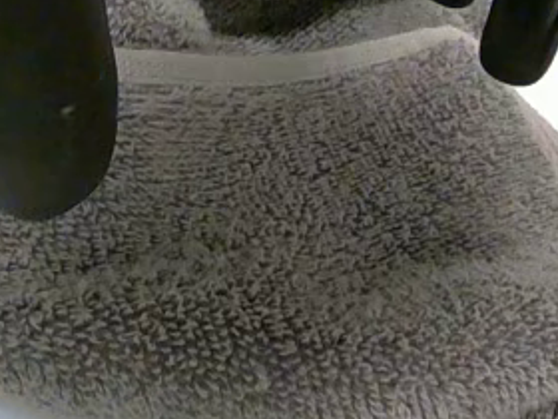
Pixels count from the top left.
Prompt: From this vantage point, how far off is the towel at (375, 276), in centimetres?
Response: ~16.4cm.

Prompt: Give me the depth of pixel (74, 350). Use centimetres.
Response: ~14.0cm.

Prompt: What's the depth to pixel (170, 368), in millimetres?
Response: ~141mm.

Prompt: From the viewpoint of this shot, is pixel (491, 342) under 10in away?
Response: Yes.

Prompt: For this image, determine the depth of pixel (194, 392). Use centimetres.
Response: ~14.2cm.

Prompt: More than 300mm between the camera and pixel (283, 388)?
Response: No.

